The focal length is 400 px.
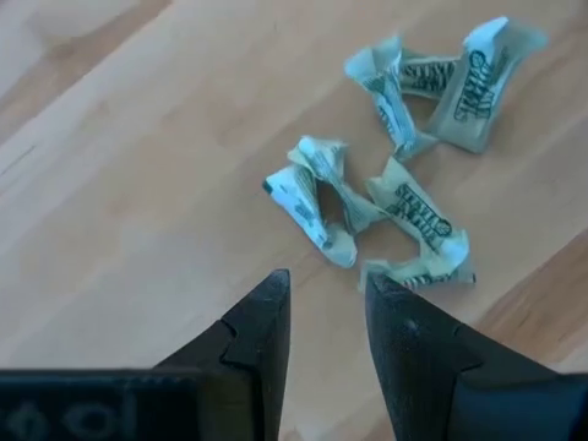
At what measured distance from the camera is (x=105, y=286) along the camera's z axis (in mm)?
206

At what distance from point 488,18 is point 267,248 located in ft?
0.528

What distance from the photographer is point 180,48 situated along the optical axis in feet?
0.672

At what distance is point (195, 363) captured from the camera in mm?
61

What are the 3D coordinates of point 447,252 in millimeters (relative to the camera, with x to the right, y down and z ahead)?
(72, 15, 186)

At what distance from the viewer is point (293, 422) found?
201 millimetres

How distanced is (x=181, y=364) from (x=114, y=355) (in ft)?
0.561

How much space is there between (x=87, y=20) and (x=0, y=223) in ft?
0.381

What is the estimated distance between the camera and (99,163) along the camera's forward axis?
0.206 m

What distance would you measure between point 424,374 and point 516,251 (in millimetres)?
150

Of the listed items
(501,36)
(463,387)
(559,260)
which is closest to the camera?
(463,387)

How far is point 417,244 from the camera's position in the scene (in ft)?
0.653

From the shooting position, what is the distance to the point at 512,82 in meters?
0.198

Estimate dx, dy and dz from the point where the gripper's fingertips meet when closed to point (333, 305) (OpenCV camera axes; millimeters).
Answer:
(9, 23, 91)

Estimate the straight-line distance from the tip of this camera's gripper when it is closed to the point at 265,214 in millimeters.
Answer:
99

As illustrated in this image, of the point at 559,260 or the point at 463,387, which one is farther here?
the point at 559,260

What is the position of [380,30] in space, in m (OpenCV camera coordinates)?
(0.044, -0.097, 0.201)

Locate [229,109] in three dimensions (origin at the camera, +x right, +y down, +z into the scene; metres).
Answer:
(-0.033, -0.057, 0.204)

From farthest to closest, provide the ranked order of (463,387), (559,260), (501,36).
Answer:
(559,260) → (501,36) → (463,387)

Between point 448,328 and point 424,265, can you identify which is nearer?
point 448,328

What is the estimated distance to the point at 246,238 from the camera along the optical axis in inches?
7.98

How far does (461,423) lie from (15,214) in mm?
229

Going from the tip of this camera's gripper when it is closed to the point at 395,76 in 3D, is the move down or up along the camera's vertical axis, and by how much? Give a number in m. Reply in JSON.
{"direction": "up", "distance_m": 0.086}

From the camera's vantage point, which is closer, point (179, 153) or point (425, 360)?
point (425, 360)

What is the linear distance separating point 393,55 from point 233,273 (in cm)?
13.0

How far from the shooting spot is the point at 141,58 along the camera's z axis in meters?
0.206

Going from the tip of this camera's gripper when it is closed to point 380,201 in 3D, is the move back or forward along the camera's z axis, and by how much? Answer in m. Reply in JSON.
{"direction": "forward", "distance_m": 0.081}
